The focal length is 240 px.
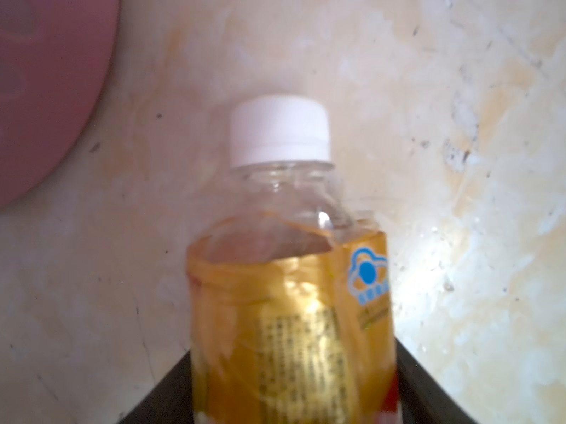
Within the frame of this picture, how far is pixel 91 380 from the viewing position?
12.3 centimetres

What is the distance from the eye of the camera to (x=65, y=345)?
123mm

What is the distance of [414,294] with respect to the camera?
0.322 feet

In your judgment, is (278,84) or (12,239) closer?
(278,84)

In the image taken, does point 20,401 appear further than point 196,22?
Yes

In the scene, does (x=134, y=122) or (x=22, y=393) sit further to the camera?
(x=22, y=393)

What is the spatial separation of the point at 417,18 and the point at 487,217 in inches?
3.05

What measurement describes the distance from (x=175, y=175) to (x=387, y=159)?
0.090 metres

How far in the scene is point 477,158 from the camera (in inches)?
3.53

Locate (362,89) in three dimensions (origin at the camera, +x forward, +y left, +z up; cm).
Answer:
(9.3, -3.2, 4.6)

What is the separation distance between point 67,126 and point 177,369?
101mm

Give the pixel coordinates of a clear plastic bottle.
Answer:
(290, 294)

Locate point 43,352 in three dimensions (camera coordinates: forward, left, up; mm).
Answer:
(125, 118, -65)

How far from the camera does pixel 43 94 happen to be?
0.322 feet

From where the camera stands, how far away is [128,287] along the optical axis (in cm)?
11.5

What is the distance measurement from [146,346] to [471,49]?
7.17 inches

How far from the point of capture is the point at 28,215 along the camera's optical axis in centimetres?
11.8

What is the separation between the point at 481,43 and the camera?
3.37 inches
